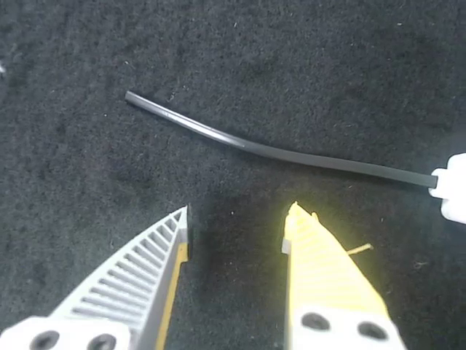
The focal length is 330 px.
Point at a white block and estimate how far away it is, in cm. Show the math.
Position in the image: (455, 195)
Edge pixels: (447, 162), (447, 219)
Span in pixels = 219 − 162 = 57 px
Actual span ≈ 2.2 cm
Depth = focal length × actual span / span in pixels = 330 × 2.2 / 57 = 12.7 cm
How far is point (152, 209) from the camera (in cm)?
13.3
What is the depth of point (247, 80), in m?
0.135
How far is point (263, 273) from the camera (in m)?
0.133
